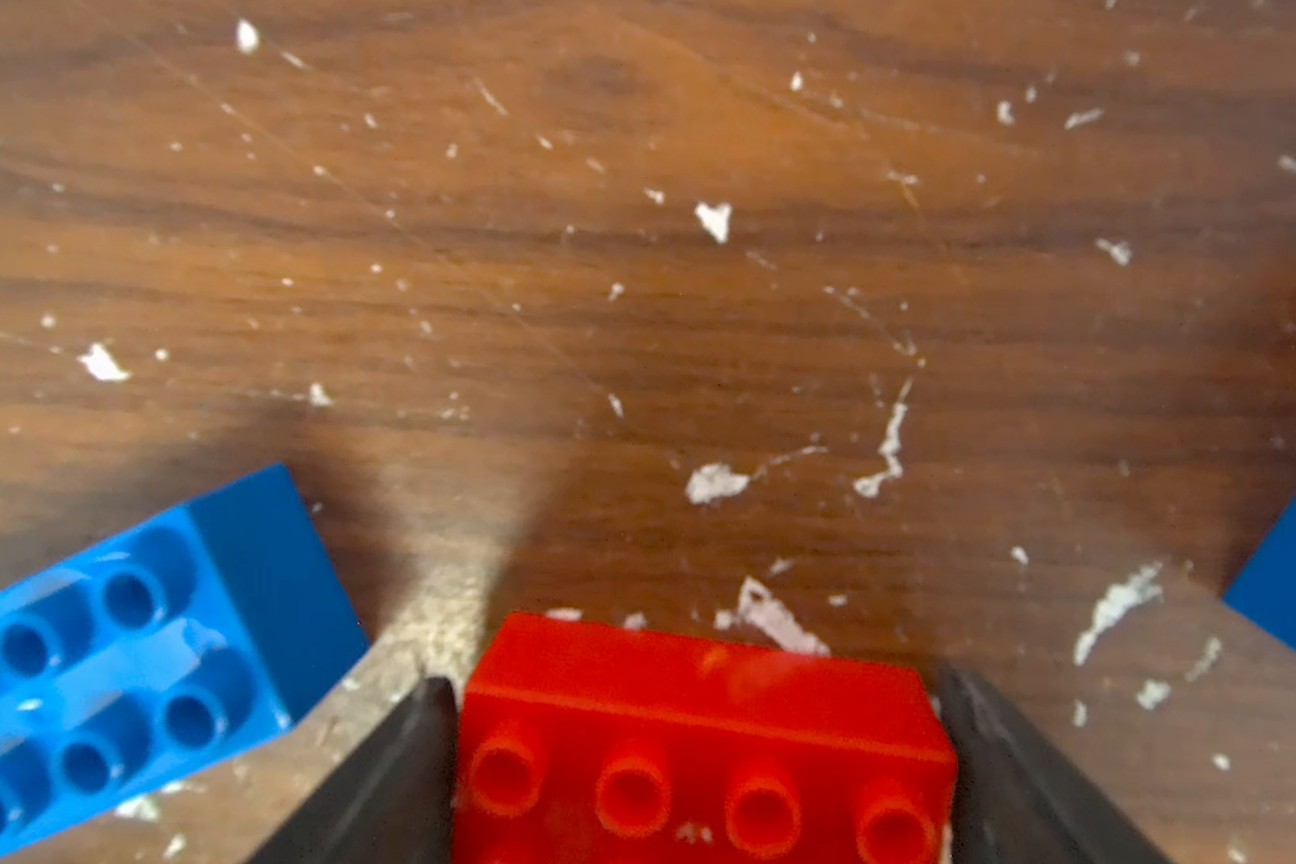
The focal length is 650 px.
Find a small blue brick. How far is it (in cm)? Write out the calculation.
Pixel: (157, 653)
Opposite edges: (26, 580), (129, 797)
Size in the image = sqrt((129 - 26)^2 + (797 - 580)^2) = 240 px
True size ≈ 2.9 cm
Depth = focal length * true size / size in the image = 650 * 2.9 / 240 = 7.9 cm
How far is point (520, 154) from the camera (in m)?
0.09
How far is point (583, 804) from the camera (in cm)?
8.2
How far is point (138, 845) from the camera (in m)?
0.11
